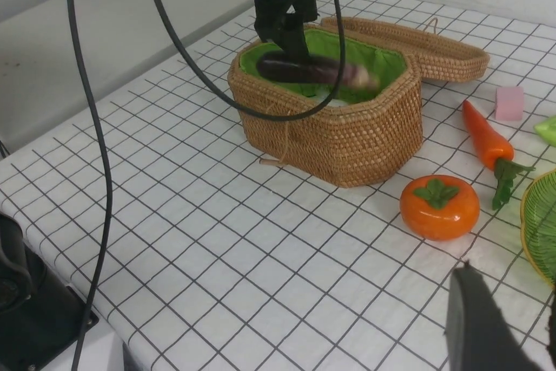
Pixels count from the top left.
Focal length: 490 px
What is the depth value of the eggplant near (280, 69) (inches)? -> 24.3 inches.
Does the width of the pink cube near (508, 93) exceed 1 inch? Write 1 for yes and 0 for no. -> 1
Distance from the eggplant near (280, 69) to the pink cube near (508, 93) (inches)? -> 13.0 inches.
